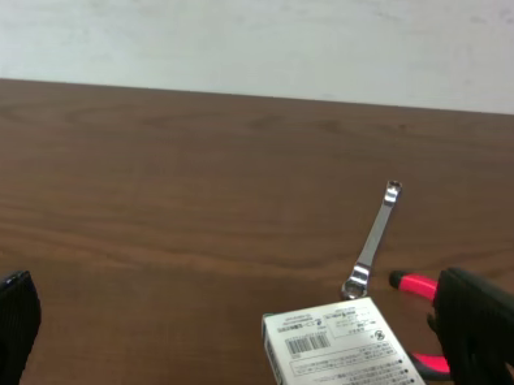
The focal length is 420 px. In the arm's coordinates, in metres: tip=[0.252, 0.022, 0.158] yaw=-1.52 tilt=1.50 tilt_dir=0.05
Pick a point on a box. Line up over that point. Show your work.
Box: pixel (331, 345)
Going straight down, the gripper lands: below the image
Error right in the image ≈ 0.064 m
Error up in the image ≈ 0.098 m
Image right, in the arm's axes = (cos(yaw), sin(yaw)) = (cos(-1.52), sin(-1.52)) = (0.051, -0.999)
Image up, in the arm's axes = (-sin(yaw), cos(yaw)) = (0.999, 0.051)
Move = error right × image right + error up × image up = 0.064 × (0.051, -0.999) + 0.098 × (0.999, 0.051) = (0.101, -0.059) m
New position = tip + move = (0.252, 0.022) + (0.101, -0.059) = (0.353, -0.037) m
Distance to move = √(0.101² + (-0.059)²) = 0.117 m
Already lined up (within 0.02 m)? 0.117 ≥ 0.02, so no
